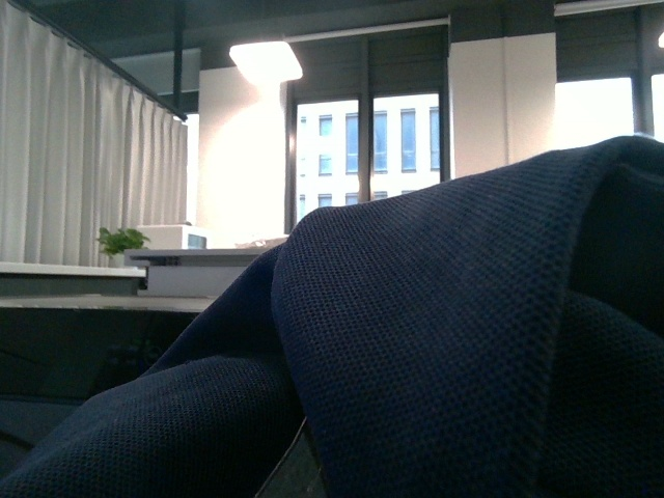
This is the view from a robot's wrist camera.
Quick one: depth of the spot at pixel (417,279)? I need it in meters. approximately 0.066 m
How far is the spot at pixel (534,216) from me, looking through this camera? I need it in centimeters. approximately 6.1 cm
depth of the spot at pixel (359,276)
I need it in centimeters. approximately 7.0 cm
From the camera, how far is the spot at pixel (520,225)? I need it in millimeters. approximately 62 mm
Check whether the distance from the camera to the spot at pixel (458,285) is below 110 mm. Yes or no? yes
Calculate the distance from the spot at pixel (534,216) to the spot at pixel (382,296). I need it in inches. approximately 1.0 in
